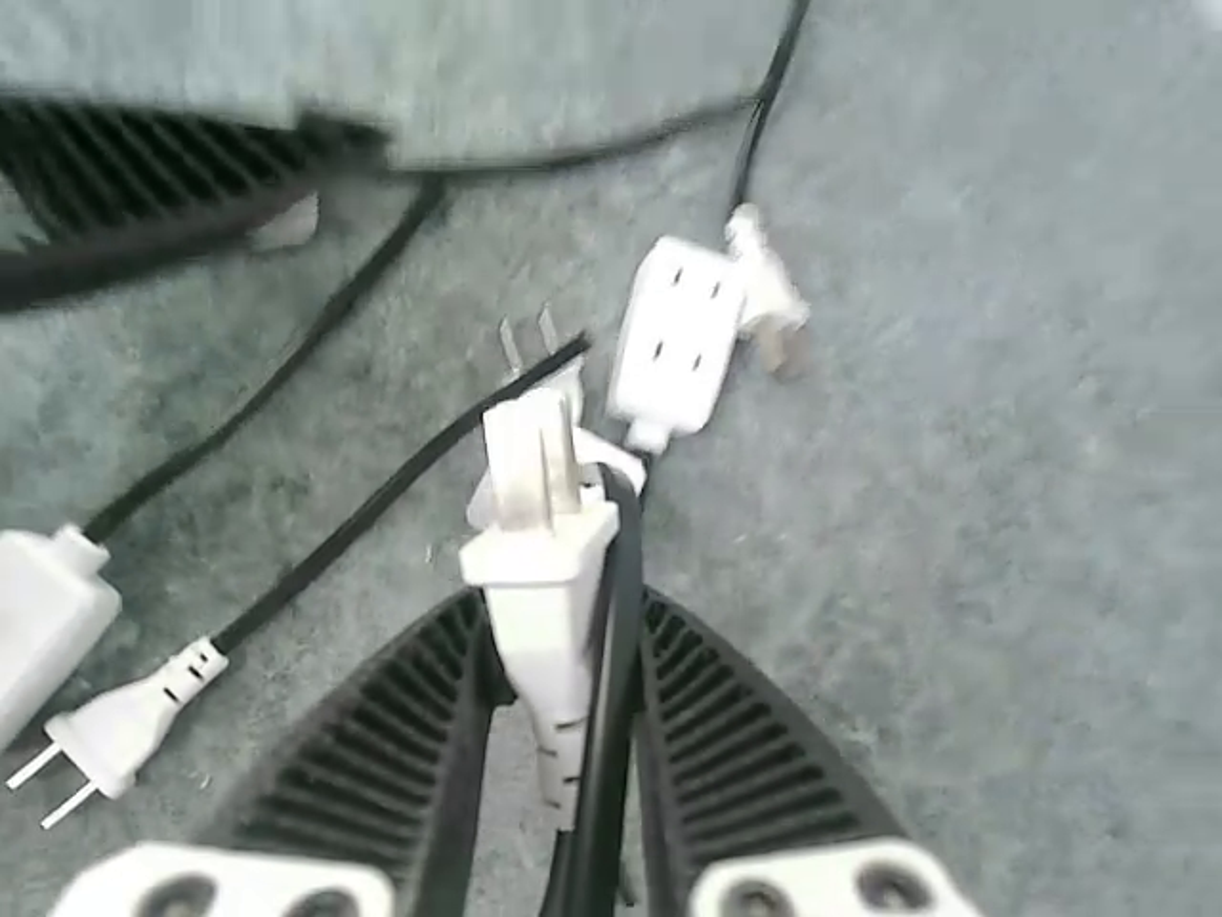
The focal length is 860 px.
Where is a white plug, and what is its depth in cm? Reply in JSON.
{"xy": [107, 736], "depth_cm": 20.4}
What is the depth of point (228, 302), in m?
0.233
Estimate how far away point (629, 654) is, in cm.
11.1
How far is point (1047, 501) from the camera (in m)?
0.283
